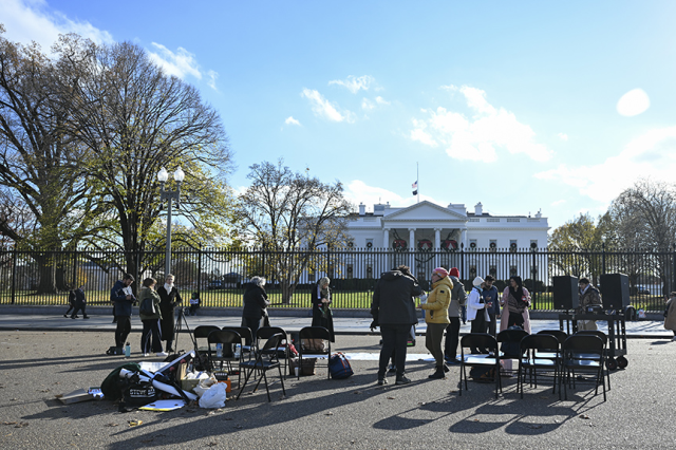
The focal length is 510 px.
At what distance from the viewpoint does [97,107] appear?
83.5ft

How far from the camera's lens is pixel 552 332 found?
8.04 m

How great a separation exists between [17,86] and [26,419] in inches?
1140

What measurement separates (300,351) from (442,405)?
2818mm

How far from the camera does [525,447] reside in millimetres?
4832

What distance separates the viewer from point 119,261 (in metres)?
23.0

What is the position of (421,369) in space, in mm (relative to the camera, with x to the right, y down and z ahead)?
(1555, 2670, 9367)

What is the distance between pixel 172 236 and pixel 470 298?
1965 centimetres

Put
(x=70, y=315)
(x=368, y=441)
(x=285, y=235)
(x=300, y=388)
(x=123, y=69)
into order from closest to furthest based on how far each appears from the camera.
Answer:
(x=368, y=441)
(x=300, y=388)
(x=70, y=315)
(x=123, y=69)
(x=285, y=235)

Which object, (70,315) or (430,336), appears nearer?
(430,336)

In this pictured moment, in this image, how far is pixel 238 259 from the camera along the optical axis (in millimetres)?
21812

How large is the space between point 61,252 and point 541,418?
2155cm

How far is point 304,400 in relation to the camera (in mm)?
6797

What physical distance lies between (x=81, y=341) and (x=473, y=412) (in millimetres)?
11158

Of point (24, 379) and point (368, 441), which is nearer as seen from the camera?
point (368, 441)

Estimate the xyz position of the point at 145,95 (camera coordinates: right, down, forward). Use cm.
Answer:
(-1023, -687, 2684)

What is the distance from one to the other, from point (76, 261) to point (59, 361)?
13805 millimetres

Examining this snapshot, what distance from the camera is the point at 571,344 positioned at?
6938mm

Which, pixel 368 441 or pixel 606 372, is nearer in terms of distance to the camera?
pixel 368 441

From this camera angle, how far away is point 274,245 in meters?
33.2

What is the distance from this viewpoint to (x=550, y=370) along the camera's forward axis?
8914 mm

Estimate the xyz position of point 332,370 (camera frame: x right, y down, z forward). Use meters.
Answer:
(-0.10, 2.41, 8.39)

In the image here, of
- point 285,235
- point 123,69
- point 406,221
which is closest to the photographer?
point 123,69
